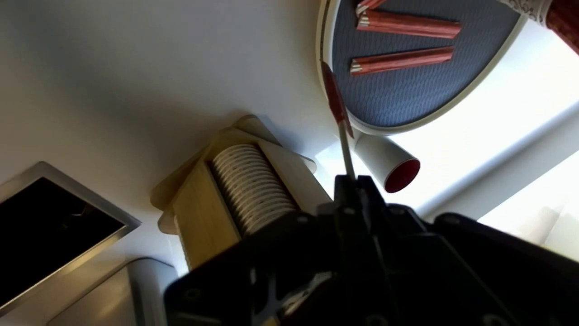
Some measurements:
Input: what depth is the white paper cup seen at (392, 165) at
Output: about 23.8 inches
